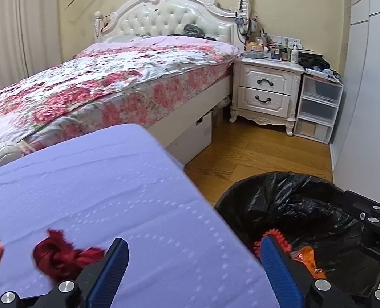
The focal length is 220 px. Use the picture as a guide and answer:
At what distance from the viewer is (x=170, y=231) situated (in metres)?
0.189

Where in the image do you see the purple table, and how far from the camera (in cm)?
(117,195), 23.2 cm

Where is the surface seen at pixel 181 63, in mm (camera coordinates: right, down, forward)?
(-42, -456, 1058)

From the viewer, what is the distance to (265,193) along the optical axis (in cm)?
36.5

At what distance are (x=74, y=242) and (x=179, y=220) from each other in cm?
10.5

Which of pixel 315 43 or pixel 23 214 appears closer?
pixel 23 214

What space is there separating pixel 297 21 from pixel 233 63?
778 millimetres

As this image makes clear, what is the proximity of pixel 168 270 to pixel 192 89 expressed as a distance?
1.101 m

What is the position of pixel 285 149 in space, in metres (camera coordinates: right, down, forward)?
(0.685, -0.044, 1.504)

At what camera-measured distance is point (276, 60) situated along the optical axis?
5.237 feet

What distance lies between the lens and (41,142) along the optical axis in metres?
0.482

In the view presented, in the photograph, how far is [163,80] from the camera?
0.917 metres

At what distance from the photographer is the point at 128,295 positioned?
0.136 meters

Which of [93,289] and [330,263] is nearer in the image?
[93,289]

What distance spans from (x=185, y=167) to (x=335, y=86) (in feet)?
4.148

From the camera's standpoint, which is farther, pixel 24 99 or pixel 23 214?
pixel 24 99

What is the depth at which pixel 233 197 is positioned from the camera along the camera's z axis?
0.342 metres

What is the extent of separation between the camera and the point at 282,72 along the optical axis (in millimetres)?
1468
